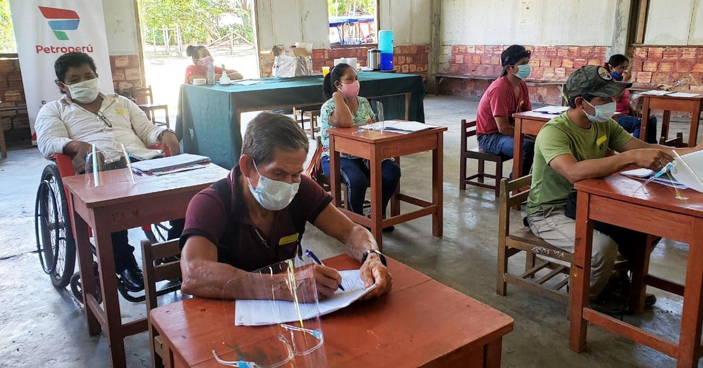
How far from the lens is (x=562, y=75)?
29.5 feet

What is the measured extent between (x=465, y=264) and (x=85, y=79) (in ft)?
7.66

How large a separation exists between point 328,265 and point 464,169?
10.3ft

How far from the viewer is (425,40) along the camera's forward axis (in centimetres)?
1096

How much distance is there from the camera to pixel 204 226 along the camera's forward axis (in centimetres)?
143

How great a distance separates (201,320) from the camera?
1157 millimetres

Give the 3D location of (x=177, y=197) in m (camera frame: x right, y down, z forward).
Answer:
(-0.68, 0.05, 2.08)

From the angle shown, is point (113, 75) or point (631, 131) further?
point (113, 75)

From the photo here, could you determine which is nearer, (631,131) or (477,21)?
(631,131)

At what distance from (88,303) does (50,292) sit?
665 mm

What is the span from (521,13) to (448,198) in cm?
633

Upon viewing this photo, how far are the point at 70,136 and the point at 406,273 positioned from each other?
7.59 feet

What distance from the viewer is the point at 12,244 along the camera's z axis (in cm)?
346

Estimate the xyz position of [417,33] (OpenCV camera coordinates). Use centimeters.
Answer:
(134, -305, 1078)

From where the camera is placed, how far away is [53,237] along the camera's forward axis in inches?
115

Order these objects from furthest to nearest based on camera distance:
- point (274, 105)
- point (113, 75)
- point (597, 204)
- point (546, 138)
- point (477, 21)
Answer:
point (477, 21), point (113, 75), point (274, 105), point (546, 138), point (597, 204)

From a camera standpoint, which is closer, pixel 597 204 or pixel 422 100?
pixel 597 204

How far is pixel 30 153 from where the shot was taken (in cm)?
634

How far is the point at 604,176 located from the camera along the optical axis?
6.70ft

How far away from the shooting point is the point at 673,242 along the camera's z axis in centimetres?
323

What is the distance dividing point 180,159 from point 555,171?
173 centimetres

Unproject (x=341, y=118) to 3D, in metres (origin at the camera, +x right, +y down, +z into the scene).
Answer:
(-0.07, -0.41, 3.37)

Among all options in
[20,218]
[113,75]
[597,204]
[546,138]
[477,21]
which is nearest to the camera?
[597,204]
